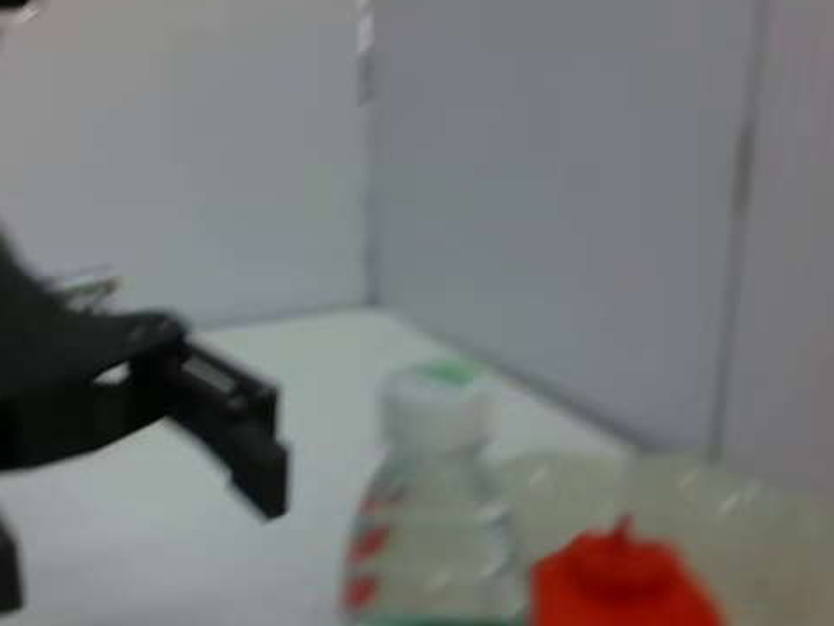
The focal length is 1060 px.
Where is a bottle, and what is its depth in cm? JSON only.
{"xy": [435, 581], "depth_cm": 31.3}
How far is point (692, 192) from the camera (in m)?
0.60
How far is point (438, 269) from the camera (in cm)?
85.5
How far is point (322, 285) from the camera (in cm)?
94.9
